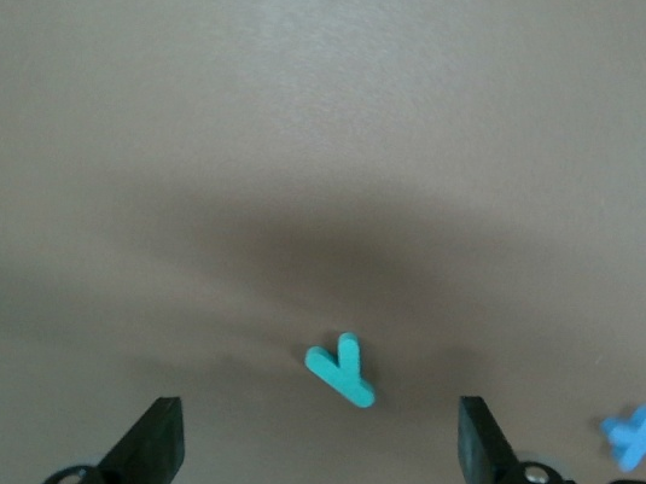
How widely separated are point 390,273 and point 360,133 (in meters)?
0.06

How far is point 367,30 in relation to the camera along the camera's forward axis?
17.3 cm

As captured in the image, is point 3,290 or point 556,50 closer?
point 556,50

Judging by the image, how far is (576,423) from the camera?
0.21m

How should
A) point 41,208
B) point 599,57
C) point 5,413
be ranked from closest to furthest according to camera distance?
point 599,57 < point 41,208 < point 5,413

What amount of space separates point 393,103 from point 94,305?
150mm

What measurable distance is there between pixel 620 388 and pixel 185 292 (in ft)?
0.65

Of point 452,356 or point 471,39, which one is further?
point 452,356

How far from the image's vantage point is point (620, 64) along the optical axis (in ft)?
0.56

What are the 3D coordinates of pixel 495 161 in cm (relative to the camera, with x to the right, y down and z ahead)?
(6.9, -3.3, 18.3)

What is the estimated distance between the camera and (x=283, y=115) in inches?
7.17

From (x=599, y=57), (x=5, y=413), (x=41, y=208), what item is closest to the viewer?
(x=599, y=57)

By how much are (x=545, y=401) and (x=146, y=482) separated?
0.17 m

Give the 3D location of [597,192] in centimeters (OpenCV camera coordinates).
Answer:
(11.3, -2.0, 18.4)

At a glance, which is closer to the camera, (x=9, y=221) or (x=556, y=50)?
(x=556, y=50)

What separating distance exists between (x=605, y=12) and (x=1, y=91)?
0.23 meters

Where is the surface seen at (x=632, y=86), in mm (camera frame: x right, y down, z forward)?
(122, -61, 174)

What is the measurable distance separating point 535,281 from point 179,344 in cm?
15.5

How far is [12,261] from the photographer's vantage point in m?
0.20

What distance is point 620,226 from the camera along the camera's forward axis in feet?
0.61

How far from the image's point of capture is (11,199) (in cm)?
19.4

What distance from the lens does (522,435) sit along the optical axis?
212 mm

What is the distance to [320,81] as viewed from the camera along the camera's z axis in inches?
7.03
